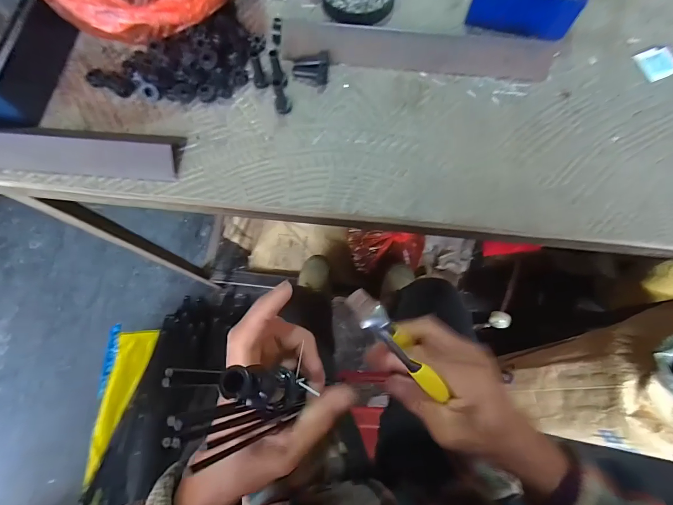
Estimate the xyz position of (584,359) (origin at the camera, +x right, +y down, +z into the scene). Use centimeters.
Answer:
(42.1, 18.1, 57.5)

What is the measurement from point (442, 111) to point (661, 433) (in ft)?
1.70

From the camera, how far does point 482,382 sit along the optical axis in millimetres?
238

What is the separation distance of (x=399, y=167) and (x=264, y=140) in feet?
0.46

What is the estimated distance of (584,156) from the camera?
334 mm

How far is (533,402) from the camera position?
2.186 feet

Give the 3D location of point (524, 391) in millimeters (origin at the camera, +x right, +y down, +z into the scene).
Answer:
(380, 280, 686)

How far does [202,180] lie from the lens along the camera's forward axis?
0.33m

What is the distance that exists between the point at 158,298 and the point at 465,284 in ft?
3.40

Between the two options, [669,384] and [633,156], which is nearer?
[633,156]

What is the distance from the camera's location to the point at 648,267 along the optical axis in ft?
2.71

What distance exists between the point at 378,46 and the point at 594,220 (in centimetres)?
28.7

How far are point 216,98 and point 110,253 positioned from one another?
1.04 m

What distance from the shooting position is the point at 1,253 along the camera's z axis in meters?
1.20

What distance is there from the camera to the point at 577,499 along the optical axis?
24.3 cm

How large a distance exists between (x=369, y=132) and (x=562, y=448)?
326 millimetres

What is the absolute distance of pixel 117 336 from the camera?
1.00 metres

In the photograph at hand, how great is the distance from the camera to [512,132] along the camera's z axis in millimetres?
345

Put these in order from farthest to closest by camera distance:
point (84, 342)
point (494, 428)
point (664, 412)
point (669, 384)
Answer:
1. point (84, 342)
2. point (664, 412)
3. point (669, 384)
4. point (494, 428)

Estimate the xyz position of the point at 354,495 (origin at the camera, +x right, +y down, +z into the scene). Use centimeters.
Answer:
(1.9, 25.5, 35.7)

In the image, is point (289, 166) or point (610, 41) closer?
point (289, 166)

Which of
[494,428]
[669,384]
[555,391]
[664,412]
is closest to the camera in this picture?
[494,428]

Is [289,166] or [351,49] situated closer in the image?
[289,166]
